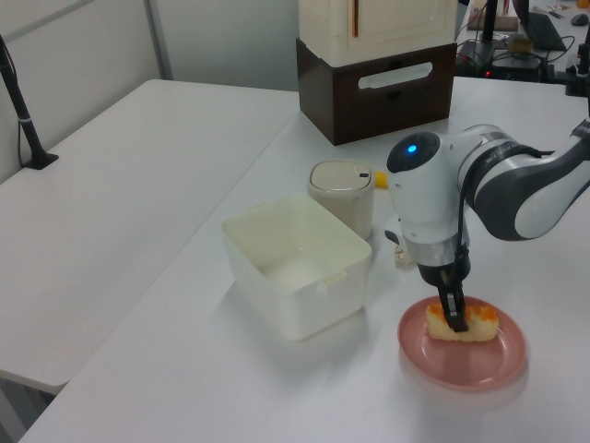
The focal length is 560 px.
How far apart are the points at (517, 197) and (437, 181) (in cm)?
9.7
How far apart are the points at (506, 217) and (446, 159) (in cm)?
10.2
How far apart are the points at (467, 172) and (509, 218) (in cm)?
8.7
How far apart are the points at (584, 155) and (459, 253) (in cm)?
20.9
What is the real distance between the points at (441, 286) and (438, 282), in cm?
0.9
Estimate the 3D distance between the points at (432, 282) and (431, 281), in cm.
0.2
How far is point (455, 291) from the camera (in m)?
0.82
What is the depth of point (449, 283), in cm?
81.1
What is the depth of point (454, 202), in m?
0.72
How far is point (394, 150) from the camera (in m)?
0.72
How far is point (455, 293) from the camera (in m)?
0.82
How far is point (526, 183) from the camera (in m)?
0.64
